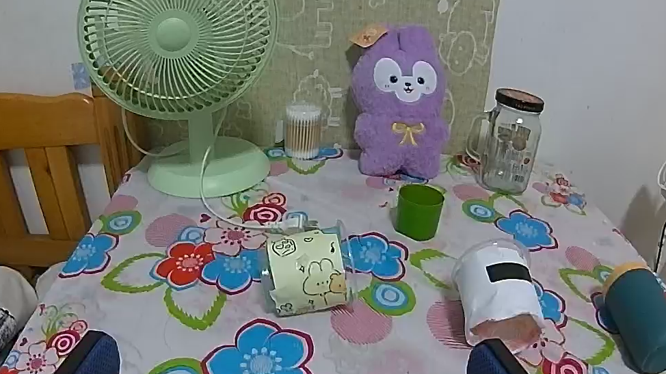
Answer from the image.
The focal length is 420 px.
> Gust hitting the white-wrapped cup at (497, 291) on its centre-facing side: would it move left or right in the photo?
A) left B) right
B) right
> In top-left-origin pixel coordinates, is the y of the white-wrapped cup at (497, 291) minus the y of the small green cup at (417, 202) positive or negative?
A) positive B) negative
A) positive
